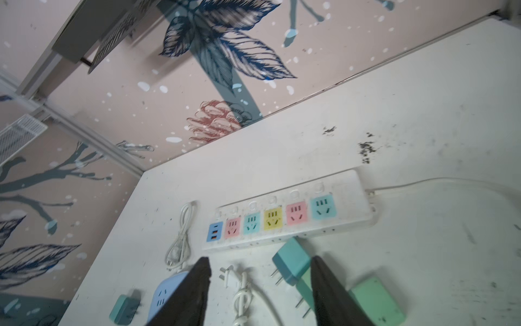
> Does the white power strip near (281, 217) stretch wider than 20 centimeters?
No.
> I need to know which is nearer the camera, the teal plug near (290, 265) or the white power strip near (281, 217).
teal plug
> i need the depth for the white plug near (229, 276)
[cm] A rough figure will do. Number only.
29
